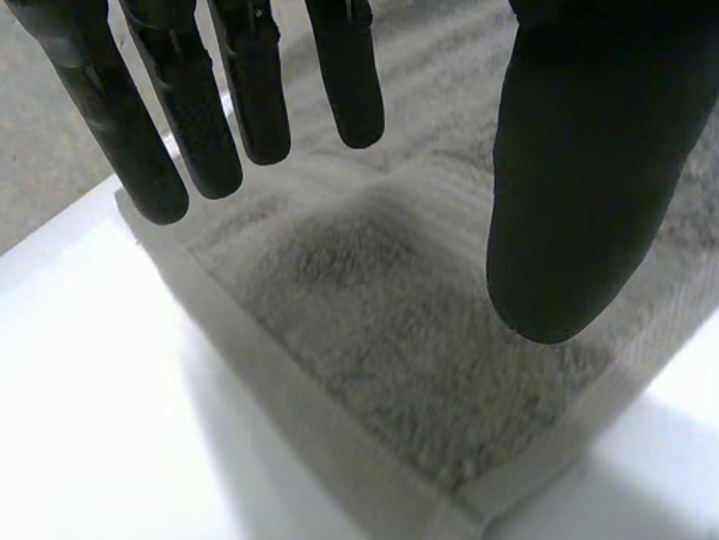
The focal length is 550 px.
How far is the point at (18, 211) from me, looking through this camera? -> 54.2 centimeters
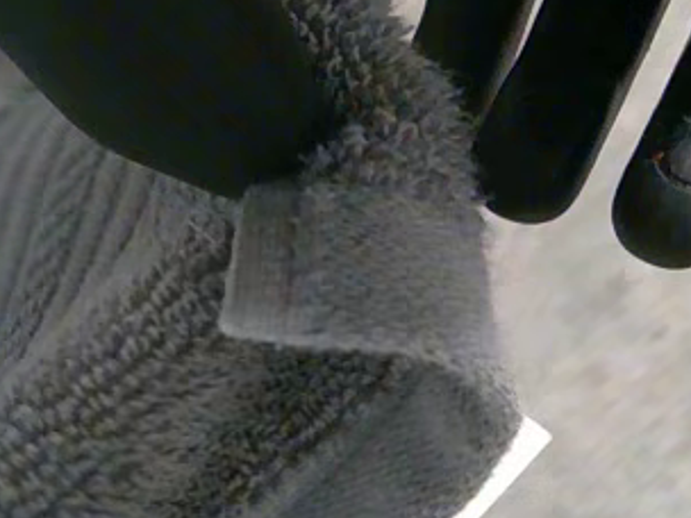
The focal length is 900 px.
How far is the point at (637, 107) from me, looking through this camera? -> 67.7 centimeters
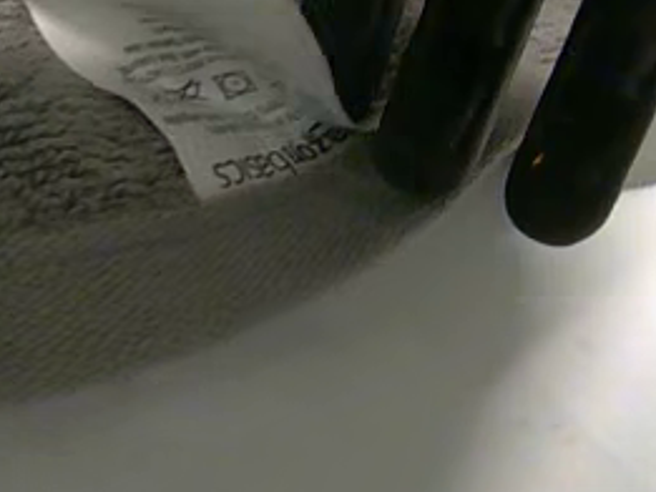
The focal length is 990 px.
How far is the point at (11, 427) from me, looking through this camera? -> 10.4 centimeters
